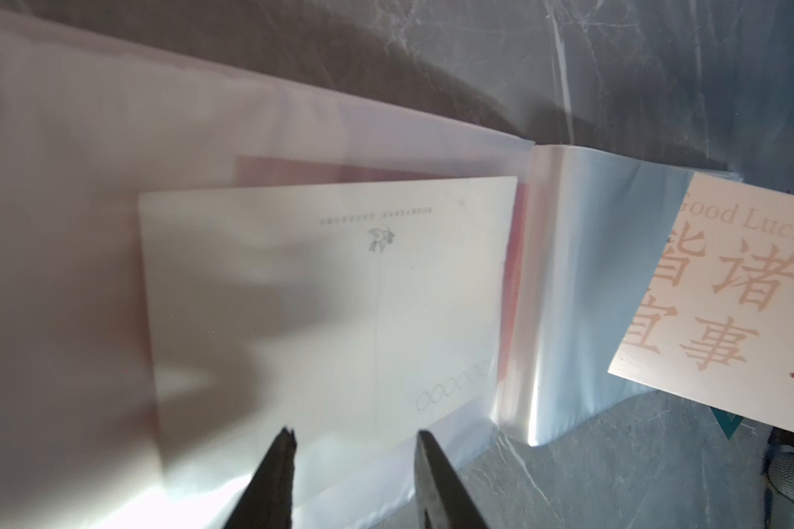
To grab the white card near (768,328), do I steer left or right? right
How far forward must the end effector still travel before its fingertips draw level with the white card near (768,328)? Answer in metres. 0.059
